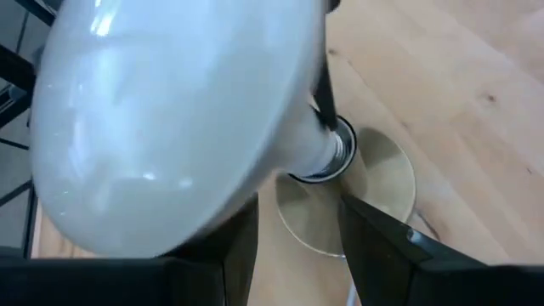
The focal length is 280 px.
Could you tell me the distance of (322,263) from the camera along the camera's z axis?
0.625ft

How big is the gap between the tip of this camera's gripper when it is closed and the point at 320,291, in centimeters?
10.7

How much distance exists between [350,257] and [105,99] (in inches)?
3.36

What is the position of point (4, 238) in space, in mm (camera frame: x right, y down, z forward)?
(-351, 110, 357)

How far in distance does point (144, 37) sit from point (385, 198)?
176 millimetres

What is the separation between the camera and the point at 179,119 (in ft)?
0.199

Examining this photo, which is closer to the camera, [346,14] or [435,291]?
[435,291]

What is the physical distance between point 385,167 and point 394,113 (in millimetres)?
45

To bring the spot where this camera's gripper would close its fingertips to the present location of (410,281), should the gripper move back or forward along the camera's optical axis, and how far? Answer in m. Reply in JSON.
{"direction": "back", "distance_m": 0.049}

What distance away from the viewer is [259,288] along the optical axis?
20.0cm

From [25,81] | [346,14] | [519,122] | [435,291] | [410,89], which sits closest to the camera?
[435,291]

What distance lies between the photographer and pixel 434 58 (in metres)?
0.220

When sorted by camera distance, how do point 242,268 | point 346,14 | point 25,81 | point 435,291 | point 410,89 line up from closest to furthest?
point 435,291 → point 242,268 → point 410,89 → point 346,14 → point 25,81

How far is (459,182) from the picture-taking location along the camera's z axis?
17.8 cm

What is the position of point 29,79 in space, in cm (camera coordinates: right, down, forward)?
(-39.1, -12.0, 43.7)

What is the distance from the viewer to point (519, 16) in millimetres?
207

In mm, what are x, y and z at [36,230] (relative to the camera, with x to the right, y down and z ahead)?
(-287, 92, 329)

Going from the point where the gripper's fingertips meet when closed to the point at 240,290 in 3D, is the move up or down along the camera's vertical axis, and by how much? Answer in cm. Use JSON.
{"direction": "down", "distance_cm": 1.8}

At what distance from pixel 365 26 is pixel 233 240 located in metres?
0.259

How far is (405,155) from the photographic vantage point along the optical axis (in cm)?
19.8

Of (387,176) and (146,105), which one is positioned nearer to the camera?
(146,105)

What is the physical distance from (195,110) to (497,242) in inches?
7.33

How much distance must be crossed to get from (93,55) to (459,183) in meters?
0.204

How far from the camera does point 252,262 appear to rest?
89 millimetres

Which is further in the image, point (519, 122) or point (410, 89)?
point (410, 89)

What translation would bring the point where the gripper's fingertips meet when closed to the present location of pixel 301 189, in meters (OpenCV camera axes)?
(0.011, 0.010, 0.108)

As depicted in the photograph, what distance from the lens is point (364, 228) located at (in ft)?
0.265
